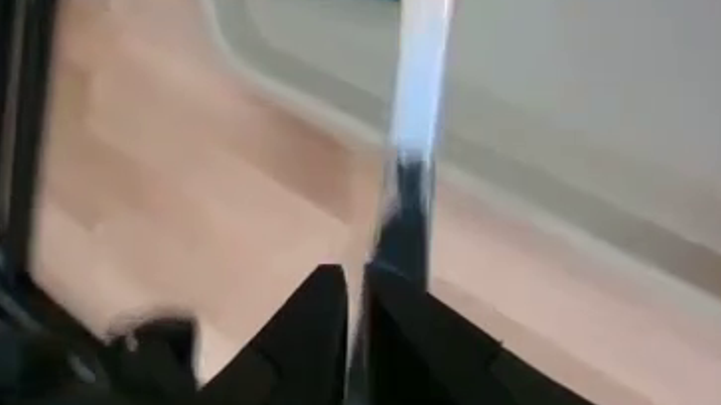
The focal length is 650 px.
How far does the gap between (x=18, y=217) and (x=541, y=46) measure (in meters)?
0.490

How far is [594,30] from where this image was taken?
1.028 ft

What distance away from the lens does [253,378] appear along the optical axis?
0.067 meters

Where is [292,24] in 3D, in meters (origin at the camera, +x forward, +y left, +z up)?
(0.389, 0.042, 0.109)

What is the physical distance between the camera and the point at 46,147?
21.34 inches

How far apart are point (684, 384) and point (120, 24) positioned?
424 mm

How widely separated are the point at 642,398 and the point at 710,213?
0.103 metres

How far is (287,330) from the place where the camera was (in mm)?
80

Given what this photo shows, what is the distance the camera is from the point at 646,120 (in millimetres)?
313

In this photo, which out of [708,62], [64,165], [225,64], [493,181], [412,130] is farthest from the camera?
[64,165]

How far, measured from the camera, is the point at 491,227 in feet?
1.200

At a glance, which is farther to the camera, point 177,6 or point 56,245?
point 56,245

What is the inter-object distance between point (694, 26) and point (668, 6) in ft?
0.045

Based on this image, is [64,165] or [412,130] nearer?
[412,130]

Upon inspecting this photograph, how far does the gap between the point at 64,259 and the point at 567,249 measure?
1.441ft

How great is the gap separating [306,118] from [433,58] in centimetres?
32.4

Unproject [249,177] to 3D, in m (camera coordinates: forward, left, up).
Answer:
(0.440, 0.078, 0.017)

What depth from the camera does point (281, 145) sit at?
0.420 metres

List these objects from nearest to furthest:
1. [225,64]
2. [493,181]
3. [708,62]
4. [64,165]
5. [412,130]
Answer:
[412,130] → [708,62] → [493,181] → [225,64] → [64,165]

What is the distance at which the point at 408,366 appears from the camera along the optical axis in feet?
0.253

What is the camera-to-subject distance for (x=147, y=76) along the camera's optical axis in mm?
462

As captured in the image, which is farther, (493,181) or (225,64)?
(225,64)

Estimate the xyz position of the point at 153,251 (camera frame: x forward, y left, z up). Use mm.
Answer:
(505, 168, -39)
